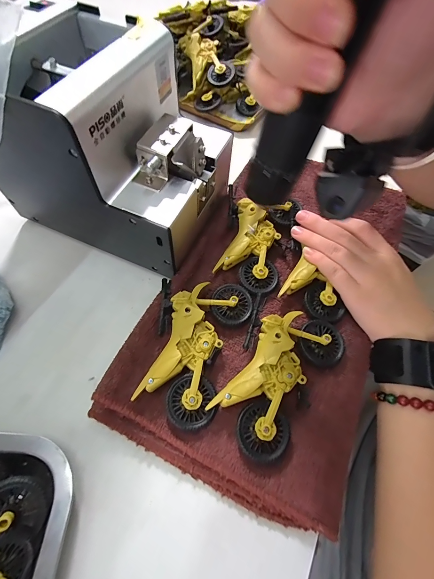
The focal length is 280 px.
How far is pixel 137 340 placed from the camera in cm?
22.7

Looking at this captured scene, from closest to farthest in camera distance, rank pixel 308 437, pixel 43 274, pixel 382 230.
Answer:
pixel 308 437 → pixel 43 274 → pixel 382 230

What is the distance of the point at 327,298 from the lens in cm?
24.8

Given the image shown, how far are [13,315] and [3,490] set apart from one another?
0.449ft

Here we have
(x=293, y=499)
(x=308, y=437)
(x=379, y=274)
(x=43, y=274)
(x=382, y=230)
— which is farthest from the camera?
(x=382, y=230)

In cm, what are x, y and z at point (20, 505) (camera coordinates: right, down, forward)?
(-11.8, 13.0, 17.0)

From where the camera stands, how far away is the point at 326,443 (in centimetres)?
20.7

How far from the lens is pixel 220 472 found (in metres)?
0.194

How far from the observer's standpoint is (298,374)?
21.5 centimetres

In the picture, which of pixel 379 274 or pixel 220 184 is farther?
pixel 220 184

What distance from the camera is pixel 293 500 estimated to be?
0.617 feet

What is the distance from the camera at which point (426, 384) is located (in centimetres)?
21.3

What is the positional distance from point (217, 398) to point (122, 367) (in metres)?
0.076

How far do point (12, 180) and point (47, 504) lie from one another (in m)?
0.247

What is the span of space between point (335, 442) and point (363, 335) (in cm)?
9.2

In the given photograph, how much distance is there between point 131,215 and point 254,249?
12.0cm

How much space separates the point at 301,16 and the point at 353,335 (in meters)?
0.221

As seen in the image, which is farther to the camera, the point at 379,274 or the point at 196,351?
the point at 379,274

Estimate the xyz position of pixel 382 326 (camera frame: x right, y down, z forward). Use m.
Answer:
(0.137, 0.031, 0.235)

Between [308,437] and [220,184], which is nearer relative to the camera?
[308,437]

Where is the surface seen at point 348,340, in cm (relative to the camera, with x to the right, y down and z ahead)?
(11.4, 4.4, 24.5)

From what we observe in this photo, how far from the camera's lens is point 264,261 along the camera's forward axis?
0.262 metres

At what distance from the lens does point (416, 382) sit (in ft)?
0.703
